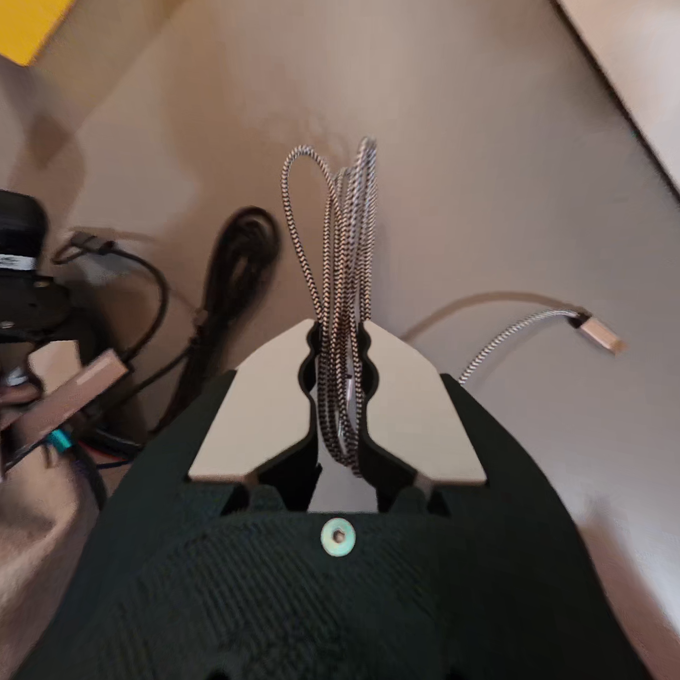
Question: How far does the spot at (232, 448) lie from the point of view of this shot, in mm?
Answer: around 70 mm

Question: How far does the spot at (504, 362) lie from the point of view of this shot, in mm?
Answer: around 178 mm

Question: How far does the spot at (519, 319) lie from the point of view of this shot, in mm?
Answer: around 174 mm

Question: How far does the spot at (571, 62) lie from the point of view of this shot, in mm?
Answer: around 156 mm

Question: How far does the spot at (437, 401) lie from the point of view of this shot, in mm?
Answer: around 85 mm

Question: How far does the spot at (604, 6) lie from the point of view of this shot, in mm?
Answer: around 147 mm

